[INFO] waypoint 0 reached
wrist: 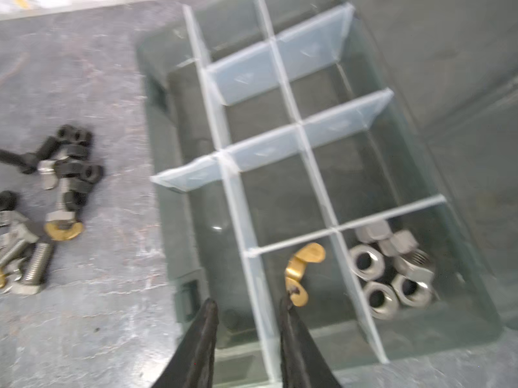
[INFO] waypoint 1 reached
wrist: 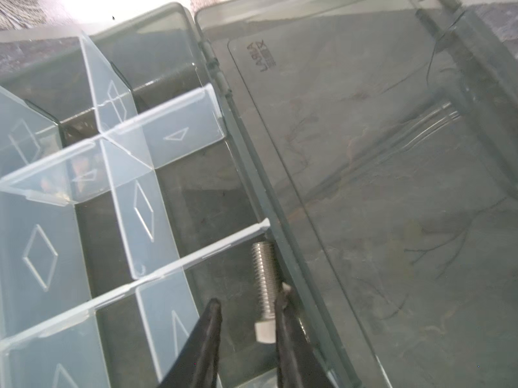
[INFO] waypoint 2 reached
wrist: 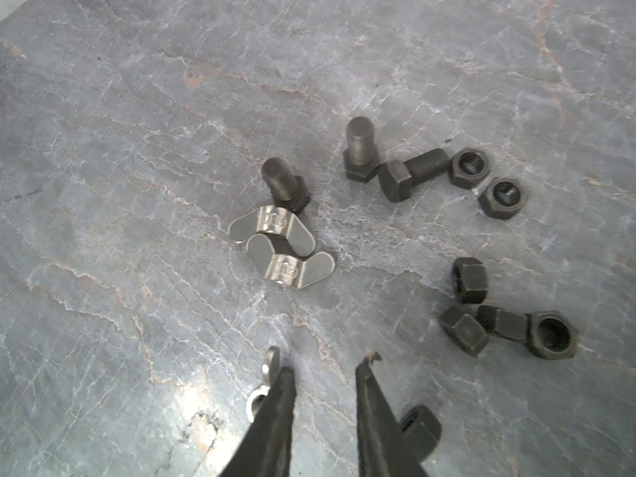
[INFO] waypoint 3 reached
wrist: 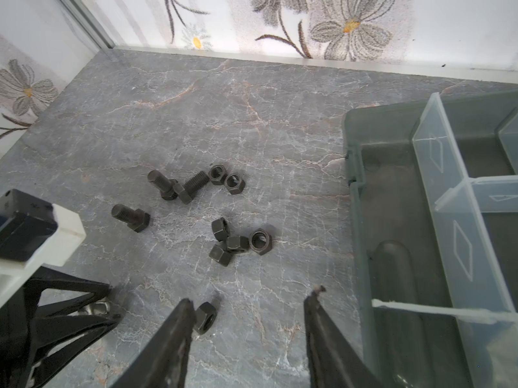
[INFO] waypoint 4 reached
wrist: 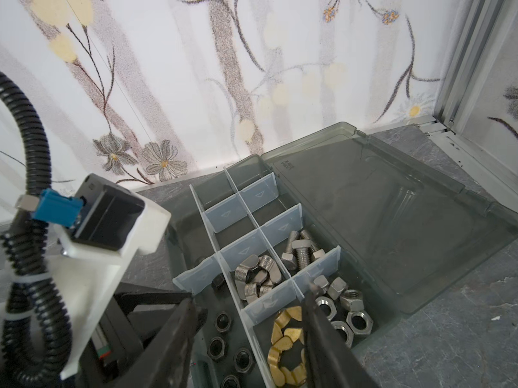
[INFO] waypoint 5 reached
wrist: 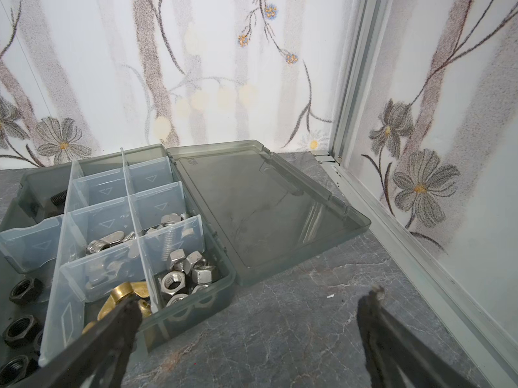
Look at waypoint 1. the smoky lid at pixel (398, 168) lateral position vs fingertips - right 4 inches
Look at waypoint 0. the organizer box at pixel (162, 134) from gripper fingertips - 7 inches
